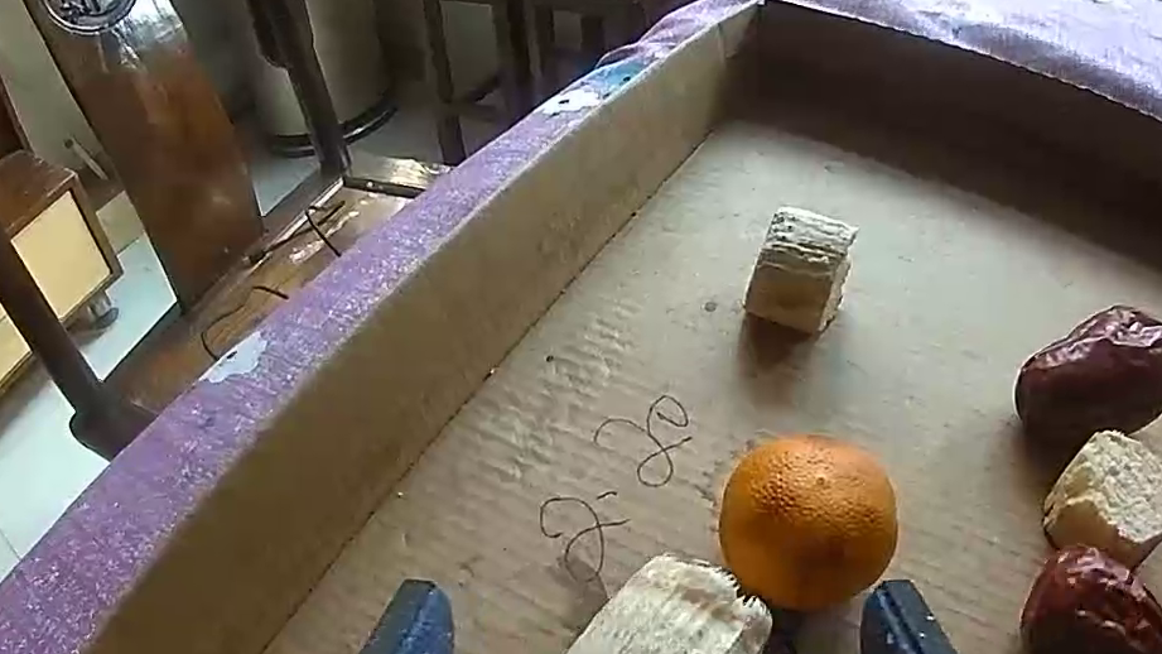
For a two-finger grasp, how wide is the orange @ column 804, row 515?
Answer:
~3.2 centimetres
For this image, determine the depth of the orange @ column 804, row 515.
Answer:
~13.0 centimetres
